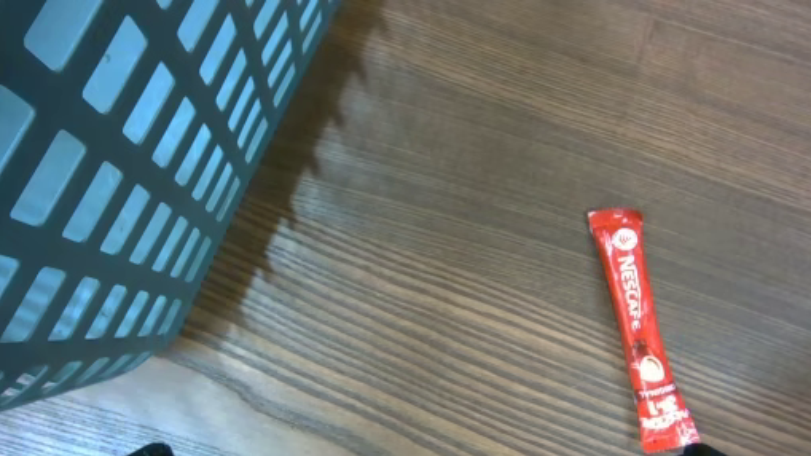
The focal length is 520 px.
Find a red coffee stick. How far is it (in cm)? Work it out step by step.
Position in the image: (669, 431)
Opposite edges: (615, 209), (672, 448)
Apparent size = sqrt((672 - 615)**2 + (448 - 209)**2) = 246 px
Real size ~ 15.3 cm
Distance from the camera = focal length * real size / apparent size = 520 * 15.3 / 246 = 32.3 cm
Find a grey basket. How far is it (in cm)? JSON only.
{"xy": [102, 102], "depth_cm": 14.9}
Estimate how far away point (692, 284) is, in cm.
33.7
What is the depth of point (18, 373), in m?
0.17
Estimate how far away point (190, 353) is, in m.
0.31
